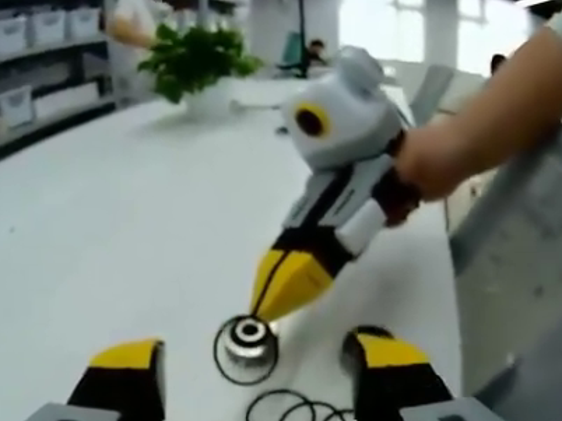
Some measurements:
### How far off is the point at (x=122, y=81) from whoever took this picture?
197.3 cm

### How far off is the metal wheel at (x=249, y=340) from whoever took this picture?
19.2 cm

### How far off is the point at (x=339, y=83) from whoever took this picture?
18.9 cm

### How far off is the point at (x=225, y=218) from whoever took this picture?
36.6 cm

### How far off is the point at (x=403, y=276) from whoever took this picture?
27.4 cm

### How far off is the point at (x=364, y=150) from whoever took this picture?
19.7 cm

